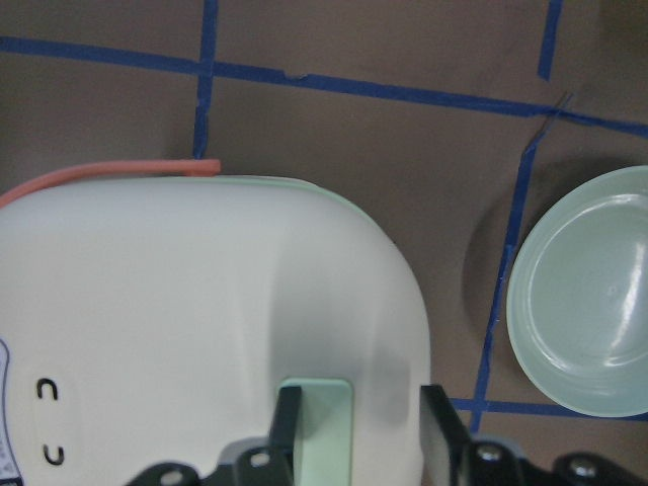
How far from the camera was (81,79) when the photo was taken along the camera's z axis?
1.063 ft

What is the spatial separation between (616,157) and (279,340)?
319 millimetres

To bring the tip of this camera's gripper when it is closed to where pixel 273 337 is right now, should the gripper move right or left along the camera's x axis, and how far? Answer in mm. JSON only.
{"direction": "left", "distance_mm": 32}

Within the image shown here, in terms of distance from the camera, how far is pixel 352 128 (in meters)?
0.343

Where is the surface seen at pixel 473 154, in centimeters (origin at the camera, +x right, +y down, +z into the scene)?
(10.8, -6.4, 35.3)

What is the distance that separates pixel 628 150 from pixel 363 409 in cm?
31.3

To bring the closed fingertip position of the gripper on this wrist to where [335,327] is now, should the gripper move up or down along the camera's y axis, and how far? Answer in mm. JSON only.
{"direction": "up", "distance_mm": 26}

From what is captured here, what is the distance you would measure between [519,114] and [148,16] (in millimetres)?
275

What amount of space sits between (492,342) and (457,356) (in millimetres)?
31

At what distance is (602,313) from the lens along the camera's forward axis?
375 mm

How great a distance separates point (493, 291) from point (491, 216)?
61 mm

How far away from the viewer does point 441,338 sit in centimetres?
37.8

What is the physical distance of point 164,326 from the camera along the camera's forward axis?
0.178 meters

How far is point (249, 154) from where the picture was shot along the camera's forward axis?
1.118 feet

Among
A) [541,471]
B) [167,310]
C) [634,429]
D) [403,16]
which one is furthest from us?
[634,429]

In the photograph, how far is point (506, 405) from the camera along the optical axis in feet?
1.288

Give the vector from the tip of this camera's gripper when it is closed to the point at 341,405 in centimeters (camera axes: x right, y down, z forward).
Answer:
(-0.7, -0.1, 0.7)

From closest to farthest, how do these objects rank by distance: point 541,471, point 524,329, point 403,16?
point 541,471 → point 403,16 → point 524,329

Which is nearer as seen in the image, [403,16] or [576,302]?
[403,16]

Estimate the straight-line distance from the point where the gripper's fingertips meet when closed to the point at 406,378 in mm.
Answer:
31

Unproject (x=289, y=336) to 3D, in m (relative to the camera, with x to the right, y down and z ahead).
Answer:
(-0.016, 0.037, 0.179)

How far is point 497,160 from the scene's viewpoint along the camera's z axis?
355 mm

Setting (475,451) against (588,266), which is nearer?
(475,451)

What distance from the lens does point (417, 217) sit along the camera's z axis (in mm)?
358

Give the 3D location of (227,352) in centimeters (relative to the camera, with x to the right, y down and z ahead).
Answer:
(-4.0, 4.3, 18.0)

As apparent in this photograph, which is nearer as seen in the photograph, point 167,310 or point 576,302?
point 167,310

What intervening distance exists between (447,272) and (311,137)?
0.487 ft
